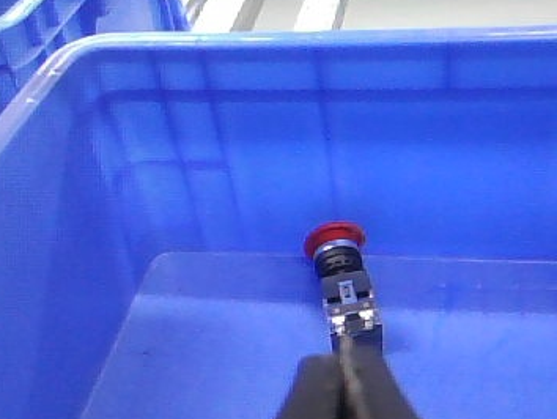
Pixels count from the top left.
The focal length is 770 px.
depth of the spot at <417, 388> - 0.43 m
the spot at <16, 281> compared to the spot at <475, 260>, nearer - the spot at <16, 281>
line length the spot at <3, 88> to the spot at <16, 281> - 0.15 m
